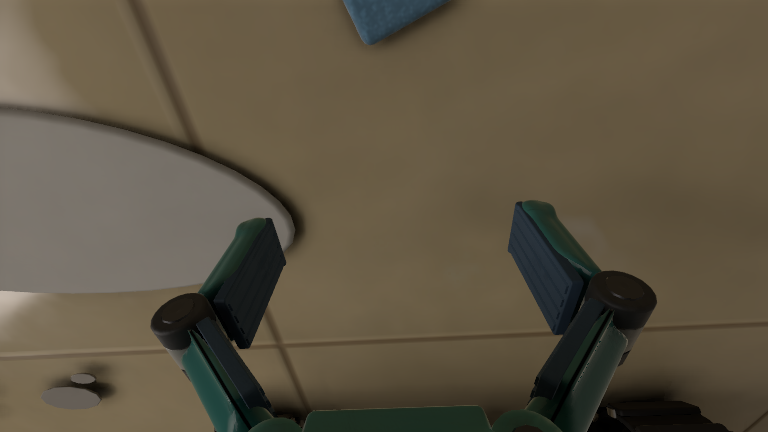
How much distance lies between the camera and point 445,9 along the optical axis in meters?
0.149

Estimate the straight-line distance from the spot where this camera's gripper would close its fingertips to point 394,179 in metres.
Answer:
0.068

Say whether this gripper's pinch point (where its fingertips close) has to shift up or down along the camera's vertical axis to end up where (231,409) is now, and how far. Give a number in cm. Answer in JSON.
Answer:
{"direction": "down", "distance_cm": 3.6}

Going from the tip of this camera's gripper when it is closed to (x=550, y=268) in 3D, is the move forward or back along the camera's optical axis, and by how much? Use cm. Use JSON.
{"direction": "back", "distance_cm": 3.6}

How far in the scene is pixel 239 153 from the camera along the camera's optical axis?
0.189 meters

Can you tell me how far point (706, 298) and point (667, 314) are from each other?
0.029 m

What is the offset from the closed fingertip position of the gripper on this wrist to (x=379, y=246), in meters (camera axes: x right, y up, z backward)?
(-0.007, -0.014, -0.091)

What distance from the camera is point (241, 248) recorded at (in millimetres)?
114

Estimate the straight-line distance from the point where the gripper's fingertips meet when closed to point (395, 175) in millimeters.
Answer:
68

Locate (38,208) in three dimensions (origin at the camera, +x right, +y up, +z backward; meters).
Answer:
(-0.214, 0.005, -0.201)

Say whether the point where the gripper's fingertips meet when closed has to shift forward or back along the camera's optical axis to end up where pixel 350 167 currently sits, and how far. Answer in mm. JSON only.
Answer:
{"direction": "forward", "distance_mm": 57}

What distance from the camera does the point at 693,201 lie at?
0.205 m

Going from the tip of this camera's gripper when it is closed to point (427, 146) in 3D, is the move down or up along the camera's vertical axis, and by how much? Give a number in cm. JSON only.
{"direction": "up", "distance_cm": 4.7}

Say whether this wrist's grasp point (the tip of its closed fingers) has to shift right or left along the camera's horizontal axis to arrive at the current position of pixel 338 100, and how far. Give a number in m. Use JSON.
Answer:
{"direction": "left", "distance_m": 0.028}

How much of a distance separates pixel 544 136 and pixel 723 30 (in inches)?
3.43

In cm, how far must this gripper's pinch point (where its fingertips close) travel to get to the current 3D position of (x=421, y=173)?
7.0

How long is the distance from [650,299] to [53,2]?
0.257 meters

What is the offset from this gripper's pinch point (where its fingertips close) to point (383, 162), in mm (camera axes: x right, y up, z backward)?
(-4, 38, -55)

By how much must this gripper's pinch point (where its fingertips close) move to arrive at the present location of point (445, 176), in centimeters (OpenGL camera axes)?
(3.3, 3.1, -6.0)

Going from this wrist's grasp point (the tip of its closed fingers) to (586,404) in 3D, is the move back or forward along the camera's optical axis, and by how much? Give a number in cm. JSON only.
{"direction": "back", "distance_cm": 6.5}
